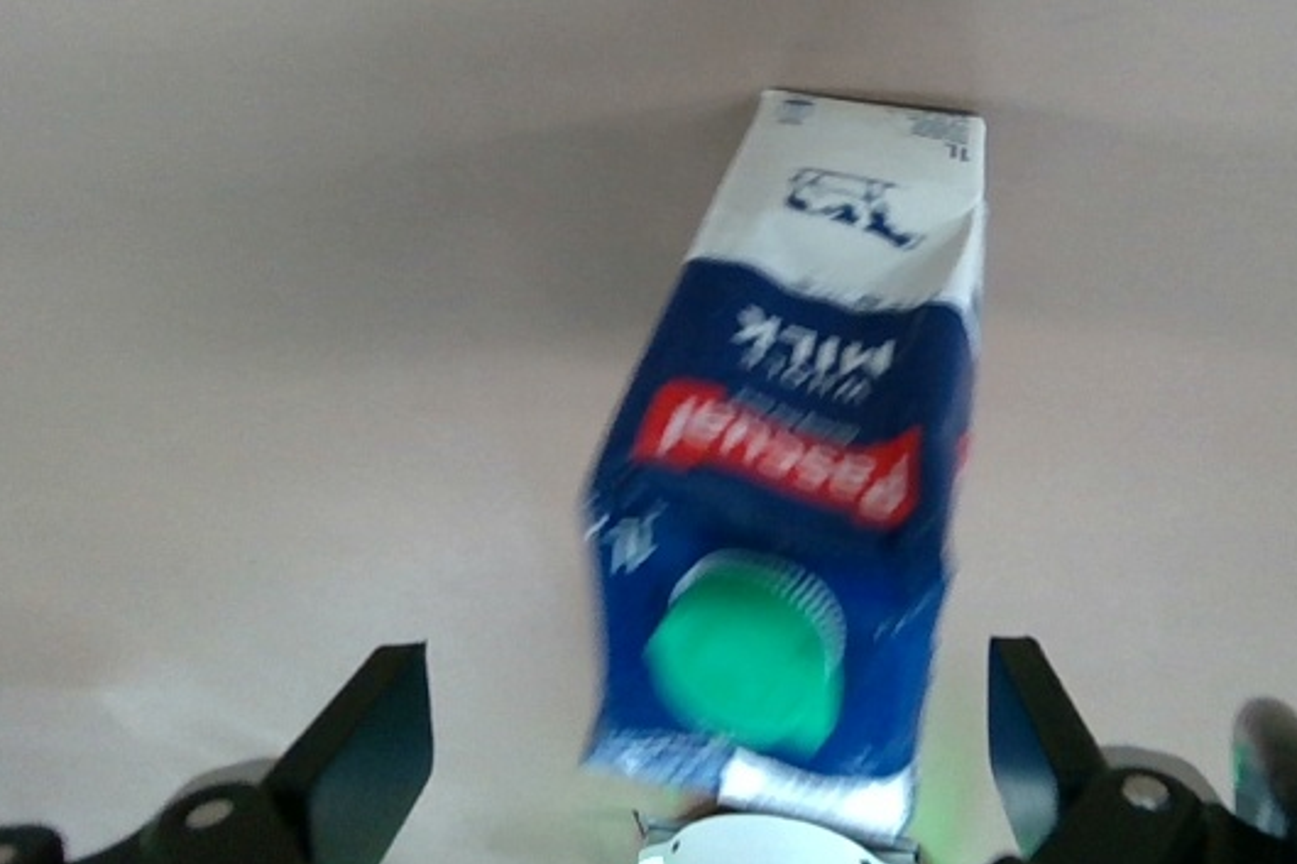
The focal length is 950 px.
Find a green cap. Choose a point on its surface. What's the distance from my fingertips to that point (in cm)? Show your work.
Where the fingertips would meet: pixel (709, 654), depth ≈ 16.4 cm
Green cap: pixel (747, 642), depth ≈ 17.1 cm
Ahead = object depth − fingertip depth = 17.1 − 16.4 = 0.7 cm
Right of the fingertips ≈ 0.6 cm
Down from the fingertips ≈ 0.0 cm
Straight-line distance = √(ahead² + right² + down²) = √(0.7² + 0.6² + 0.0²) = 0.9 cm
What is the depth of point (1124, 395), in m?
0.37
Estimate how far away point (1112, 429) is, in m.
0.38
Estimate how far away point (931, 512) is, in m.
0.19
